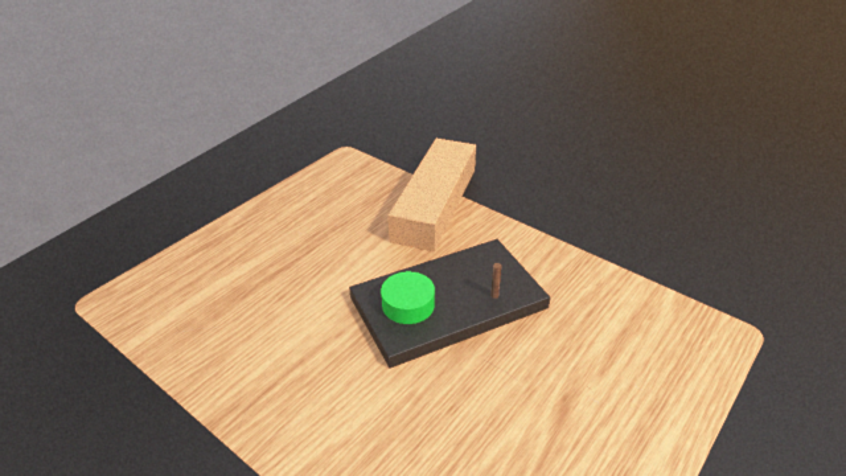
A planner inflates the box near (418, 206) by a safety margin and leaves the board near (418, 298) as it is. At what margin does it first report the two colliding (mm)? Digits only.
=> 18
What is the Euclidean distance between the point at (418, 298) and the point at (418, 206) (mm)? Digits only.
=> 100
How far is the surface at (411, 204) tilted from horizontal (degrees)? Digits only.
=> 0
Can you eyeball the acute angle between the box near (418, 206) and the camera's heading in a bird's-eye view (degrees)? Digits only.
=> 19
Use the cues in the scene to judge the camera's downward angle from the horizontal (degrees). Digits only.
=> 39
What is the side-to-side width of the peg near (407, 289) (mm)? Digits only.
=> 37
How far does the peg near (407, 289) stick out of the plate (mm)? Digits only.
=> 14
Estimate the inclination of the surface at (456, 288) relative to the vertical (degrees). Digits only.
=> 90
